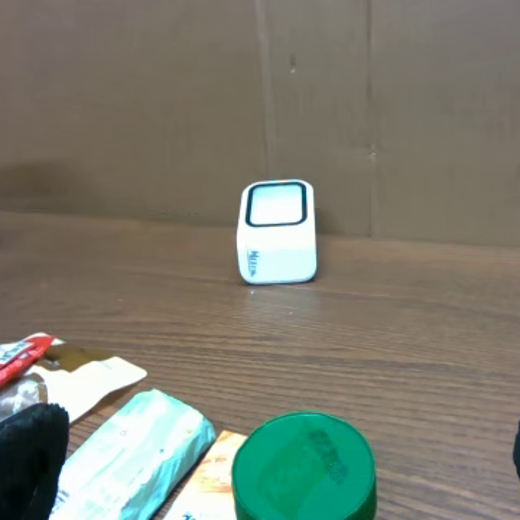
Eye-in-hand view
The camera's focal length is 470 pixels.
Q: Can you tell me how I should move the hand, sideways, vertically and forward or back, to get to the green-lidded jar? I need it in centimeters. Answer in a sentence.
A: 0.5 cm right, 10.3 cm down and 8.7 cm forward to get there.
Q: Am I, at my fingertips, closer than 32 cm to the teal packet? Answer yes or no.
A: yes
